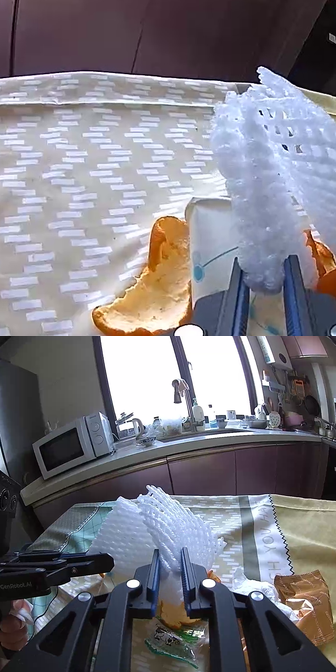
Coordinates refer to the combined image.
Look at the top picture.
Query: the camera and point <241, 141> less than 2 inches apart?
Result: nope
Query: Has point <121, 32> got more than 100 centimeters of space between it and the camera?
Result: nope
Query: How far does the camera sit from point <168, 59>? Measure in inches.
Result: ~36.5 inches
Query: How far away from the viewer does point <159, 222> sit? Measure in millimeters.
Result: ~186 millimeters
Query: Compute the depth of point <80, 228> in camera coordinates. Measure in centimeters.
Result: ~19.6 centimeters
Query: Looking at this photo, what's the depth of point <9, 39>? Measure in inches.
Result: ~20.6 inches
